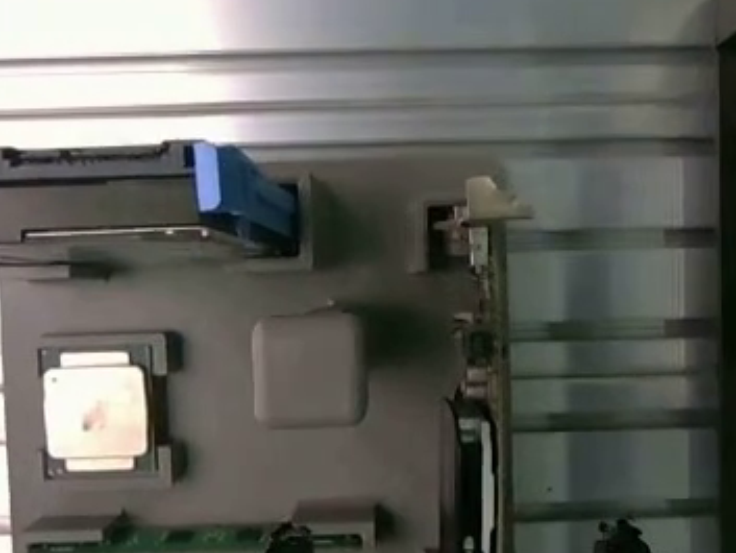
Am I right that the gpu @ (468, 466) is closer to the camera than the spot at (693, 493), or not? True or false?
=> true
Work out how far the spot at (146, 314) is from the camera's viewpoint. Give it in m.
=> Estimated at 0.356 m.
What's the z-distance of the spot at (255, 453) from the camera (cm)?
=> It's roughly 35.4 cm from the lens.
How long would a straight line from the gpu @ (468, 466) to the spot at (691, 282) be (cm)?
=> About 14.4 cm, straight-line.
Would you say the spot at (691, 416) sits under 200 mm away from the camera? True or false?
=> false
